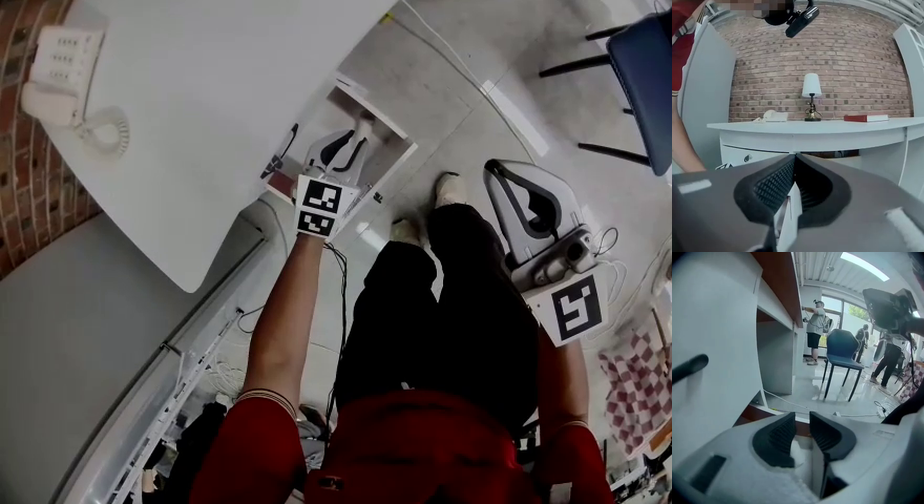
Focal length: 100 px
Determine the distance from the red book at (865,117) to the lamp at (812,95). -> 0.427 meters
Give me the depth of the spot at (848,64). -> 0.814 meters
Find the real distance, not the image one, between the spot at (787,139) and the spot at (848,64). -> 0.995 meters
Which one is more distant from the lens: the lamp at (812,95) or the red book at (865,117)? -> the lamp
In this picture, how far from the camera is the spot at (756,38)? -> 0.839 meters
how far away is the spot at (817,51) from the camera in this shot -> 0.820 meters
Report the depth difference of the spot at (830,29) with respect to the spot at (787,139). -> 0.423 meters
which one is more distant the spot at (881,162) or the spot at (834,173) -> the spot at (881,162)
